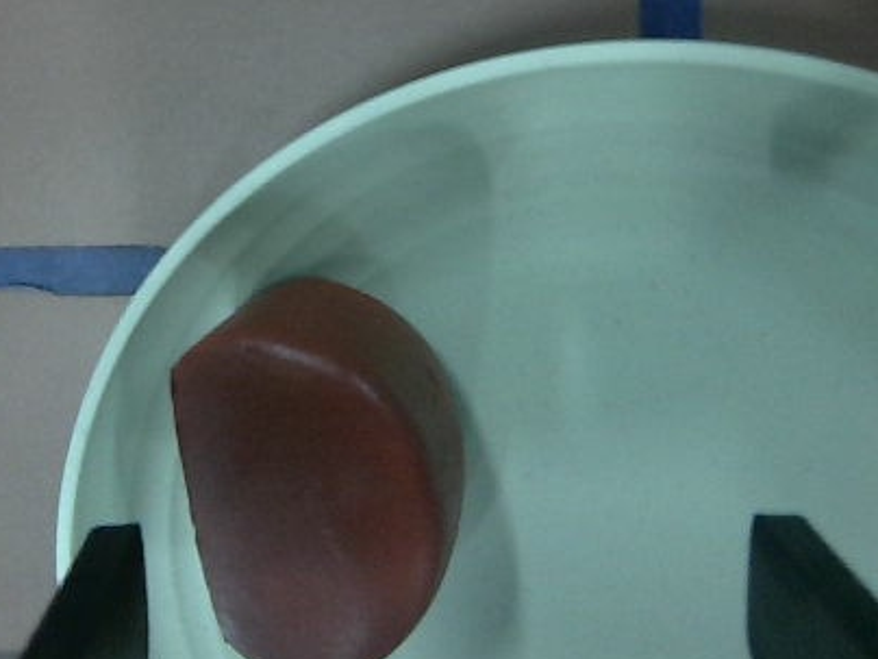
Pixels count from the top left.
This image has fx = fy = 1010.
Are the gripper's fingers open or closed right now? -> The gripper is open, with its two dark fingers spread wide apart.
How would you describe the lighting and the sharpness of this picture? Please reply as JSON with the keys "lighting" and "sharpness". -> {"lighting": "dim", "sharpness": "slightly soft"}
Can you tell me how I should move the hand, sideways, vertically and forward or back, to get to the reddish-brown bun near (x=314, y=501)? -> Left: 2.0 cm; up: 1.0 cm; back: 0.5 cm.
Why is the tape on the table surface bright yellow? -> The tape isn't yellow; it's blue.
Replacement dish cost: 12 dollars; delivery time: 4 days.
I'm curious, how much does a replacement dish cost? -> A replacement dish costs 12 dollars.
